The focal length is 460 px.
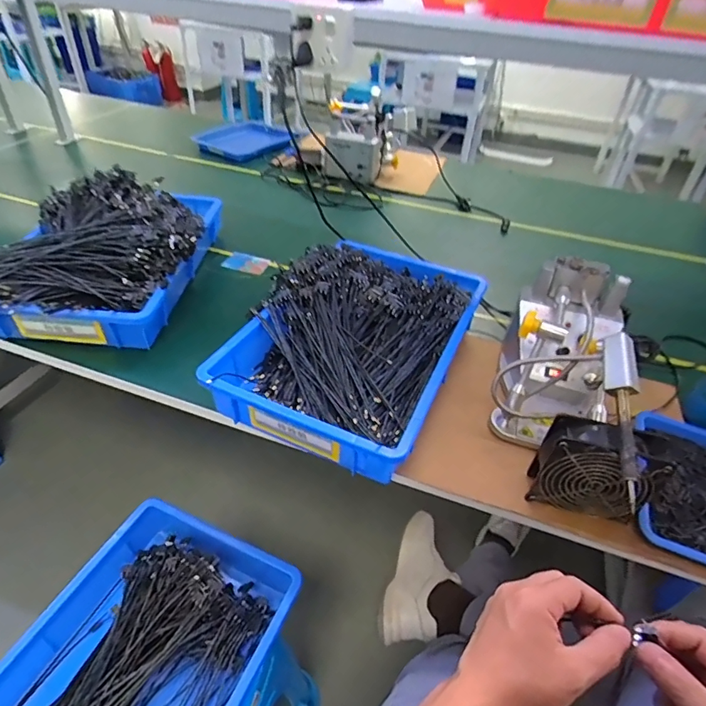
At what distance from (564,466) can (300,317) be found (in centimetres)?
40.9

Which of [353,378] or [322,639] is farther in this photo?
[322,639]

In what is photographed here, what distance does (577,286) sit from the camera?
0.681m

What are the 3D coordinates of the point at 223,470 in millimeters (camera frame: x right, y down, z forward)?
(-382, 345, 1367)

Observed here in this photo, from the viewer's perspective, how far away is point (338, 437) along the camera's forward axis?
53.3 cm

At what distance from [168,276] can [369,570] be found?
93.3cm

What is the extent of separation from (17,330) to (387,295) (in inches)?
22.99

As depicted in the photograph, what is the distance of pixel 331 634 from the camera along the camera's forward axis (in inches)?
46.83

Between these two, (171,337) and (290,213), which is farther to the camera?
(290,213)

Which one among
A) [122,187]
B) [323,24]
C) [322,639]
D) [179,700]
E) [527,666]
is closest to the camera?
[527,666]

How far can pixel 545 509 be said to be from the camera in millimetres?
547

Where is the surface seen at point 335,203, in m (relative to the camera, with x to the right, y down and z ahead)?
(-0.047, -0.399, 1.236)

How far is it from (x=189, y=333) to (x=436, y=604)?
65.9cm

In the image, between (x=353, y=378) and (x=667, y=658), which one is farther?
(x=353, y=378)

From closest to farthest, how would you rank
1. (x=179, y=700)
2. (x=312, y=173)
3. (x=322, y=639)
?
1. (x=179, y=700)
2. (x=322, y=639)
3. (x=312, y=173)

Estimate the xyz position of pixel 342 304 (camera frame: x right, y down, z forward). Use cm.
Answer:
(-1.6, -7.7, 73.5)

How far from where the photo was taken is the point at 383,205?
1.275 metres

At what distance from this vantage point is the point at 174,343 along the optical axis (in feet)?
2.861

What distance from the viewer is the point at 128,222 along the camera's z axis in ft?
2.487

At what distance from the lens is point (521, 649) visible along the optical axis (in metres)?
0.336

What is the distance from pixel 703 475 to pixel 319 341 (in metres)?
0.522

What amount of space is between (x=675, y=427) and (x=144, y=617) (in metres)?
0.776

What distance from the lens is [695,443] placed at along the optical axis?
2.001ft
